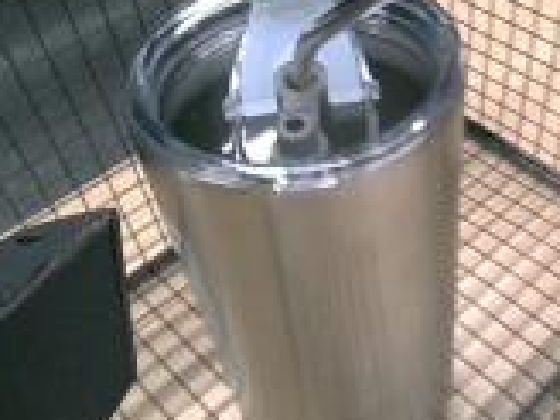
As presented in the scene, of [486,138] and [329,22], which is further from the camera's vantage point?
[486,138]

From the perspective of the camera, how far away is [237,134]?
0.594ft

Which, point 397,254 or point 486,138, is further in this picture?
point 486,138

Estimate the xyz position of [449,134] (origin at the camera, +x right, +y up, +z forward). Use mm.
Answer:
(43, 19, 184)

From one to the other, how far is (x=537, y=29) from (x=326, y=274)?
0.359 meters

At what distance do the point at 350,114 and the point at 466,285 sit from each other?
19.5cm

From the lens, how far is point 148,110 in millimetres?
190

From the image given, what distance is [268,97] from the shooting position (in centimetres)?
18.4

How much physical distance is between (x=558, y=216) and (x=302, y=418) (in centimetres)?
19.1

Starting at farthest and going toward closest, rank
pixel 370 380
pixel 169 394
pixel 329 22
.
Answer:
pixel 169 394
pixel 370 380
pixel 329 22

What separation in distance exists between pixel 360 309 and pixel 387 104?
57 mm

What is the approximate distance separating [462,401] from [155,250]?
0.176 meters

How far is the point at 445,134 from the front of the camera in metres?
0.182

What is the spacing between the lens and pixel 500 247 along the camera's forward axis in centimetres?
36.1

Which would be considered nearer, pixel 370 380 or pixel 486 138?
pixel 370 380

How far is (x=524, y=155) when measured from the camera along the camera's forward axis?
0.400 m

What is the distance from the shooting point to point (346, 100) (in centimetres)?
17.8

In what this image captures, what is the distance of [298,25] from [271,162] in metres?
0.043

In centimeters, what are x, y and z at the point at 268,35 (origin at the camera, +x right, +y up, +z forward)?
(-0.2, 4.5, 19.5)

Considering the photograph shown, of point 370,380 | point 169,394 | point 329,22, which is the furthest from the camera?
point 169,394

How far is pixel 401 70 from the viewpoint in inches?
7.50

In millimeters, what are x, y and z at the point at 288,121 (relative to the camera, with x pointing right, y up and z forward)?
(3, 21, 176)

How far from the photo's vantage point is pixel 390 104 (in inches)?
7.47
